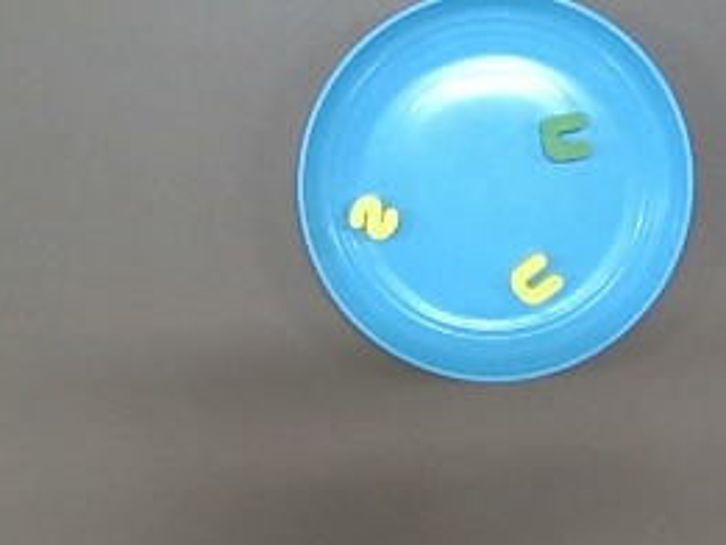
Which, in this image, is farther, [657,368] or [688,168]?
[657,368]

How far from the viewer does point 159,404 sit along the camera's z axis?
0.592m

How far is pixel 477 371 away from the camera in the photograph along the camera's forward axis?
55.6 centimetres

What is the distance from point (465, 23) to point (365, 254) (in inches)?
5.00

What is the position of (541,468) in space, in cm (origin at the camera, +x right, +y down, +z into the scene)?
(9.8, 10.8, 58.4)

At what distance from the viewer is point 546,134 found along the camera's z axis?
1.796 feet

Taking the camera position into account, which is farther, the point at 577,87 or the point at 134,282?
the point at 134,282

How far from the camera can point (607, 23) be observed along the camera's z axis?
1.701ft

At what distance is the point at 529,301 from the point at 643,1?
16.4 centimetres

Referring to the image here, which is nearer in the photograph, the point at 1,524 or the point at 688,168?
the point at 688,168

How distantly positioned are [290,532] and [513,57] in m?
0.284

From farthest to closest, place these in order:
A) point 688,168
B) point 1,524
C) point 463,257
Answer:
point 1,524 > point 463,257 > point 688,168

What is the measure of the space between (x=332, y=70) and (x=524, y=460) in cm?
23.2

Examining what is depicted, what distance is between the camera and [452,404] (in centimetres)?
58.2

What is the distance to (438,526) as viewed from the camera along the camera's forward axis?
593mm

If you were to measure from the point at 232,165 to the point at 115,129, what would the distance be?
0.207ft

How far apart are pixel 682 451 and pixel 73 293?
1.115 feet

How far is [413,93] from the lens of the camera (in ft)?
1.807

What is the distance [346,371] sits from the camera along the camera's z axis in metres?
0.582

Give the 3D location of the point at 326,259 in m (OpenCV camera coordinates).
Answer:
(-0.018, -0.006, 0.555)

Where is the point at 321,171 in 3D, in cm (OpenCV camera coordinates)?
(-2.0, -5.1, 54.8)

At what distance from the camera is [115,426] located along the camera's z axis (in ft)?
1.953

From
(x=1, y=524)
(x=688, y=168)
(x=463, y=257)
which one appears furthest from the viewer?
(x=1, y=524)
